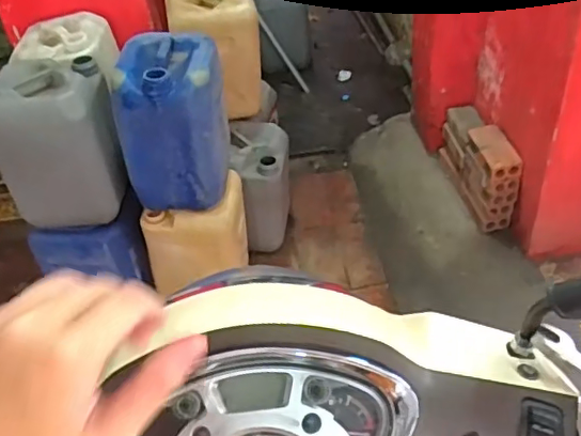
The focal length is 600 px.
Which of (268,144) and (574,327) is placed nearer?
(574,327)

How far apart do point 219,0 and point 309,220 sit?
814mm

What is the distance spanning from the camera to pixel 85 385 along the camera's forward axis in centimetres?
25.9

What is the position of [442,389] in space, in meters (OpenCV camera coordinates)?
(0.097, 0.109, 0.380)

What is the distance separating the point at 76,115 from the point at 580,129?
1.26 meters

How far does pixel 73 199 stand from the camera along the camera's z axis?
1.52 m

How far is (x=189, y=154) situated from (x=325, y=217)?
33.48 inches

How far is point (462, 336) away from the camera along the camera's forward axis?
43.2 centimetres

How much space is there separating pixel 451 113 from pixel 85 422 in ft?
6.86

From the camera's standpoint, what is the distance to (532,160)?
1728 mm

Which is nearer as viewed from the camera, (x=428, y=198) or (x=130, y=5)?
(x=130, y=5)

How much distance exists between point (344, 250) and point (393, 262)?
230 millimetres

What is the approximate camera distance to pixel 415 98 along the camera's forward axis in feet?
7.50

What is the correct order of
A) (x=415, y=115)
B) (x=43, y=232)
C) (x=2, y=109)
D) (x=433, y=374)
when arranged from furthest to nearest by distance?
(x=415, y=115) > (x=43, y=232) > (x=2, y=109) > (x=433, y=374)

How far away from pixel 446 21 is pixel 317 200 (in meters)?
0.77

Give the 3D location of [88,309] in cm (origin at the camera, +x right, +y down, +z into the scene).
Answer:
(-9.5, 4.3, 27.7)

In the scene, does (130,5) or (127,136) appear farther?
(130,5)

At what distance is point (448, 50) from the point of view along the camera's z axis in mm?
2039

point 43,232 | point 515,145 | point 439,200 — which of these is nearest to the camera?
point 43,232

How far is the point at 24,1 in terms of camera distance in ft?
5.63

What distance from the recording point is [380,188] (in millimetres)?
2249

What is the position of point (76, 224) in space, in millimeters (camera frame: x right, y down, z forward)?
(-563, 18, 1556)

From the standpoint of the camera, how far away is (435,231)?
6.771ft
